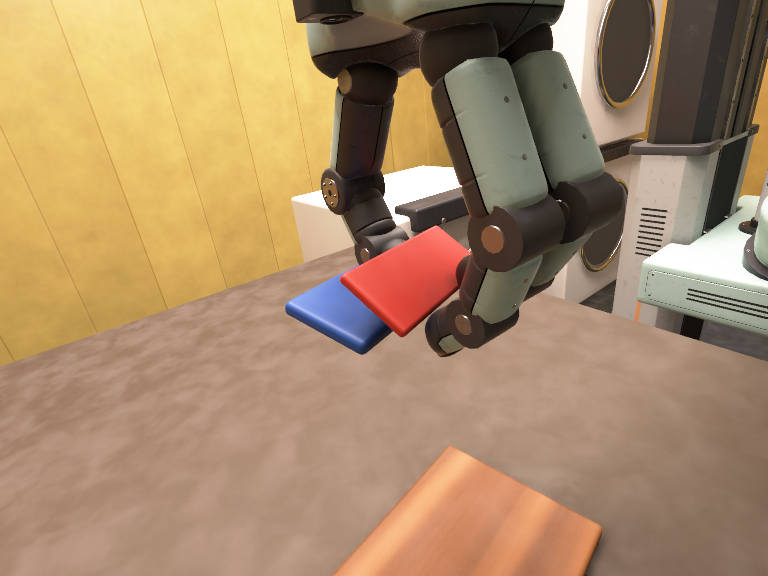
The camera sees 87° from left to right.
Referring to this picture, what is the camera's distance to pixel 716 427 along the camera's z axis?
15.44 inches

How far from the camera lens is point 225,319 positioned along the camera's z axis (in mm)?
728

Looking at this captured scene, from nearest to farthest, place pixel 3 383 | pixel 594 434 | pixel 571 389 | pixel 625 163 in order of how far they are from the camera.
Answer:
pixel 594 434 < pixel 571 389 < pixel 3 383 < pixel 625 163

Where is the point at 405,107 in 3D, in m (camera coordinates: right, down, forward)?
(0.134, -1.126, 2.545)

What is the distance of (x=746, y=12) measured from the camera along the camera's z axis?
24.51 inches

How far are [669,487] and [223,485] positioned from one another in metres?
0.400

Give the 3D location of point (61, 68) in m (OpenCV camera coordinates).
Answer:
(-1.226, -0.834, 1.550)

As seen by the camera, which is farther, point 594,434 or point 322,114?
point 322,114

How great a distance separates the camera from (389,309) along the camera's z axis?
0.172 m

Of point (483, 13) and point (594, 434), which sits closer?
point (483, 13)

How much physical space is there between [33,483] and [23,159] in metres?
1.663

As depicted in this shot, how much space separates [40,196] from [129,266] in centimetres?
41.3

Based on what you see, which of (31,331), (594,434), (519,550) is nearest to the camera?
(519,550)

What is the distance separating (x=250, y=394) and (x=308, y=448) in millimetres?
136

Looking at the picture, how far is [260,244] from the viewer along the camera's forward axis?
2.212m

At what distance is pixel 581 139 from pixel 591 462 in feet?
1.104

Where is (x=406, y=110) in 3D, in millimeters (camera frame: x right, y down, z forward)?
(141, -1112, 2556)

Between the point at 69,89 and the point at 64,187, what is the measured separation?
14.81 inches

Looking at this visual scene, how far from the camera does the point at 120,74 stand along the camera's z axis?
1661mm

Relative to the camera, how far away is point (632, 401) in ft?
1.428

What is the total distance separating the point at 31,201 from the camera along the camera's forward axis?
1.599 m

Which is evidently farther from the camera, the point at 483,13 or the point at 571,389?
the point at 571,389

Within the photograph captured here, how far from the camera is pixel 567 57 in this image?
154.0 cm
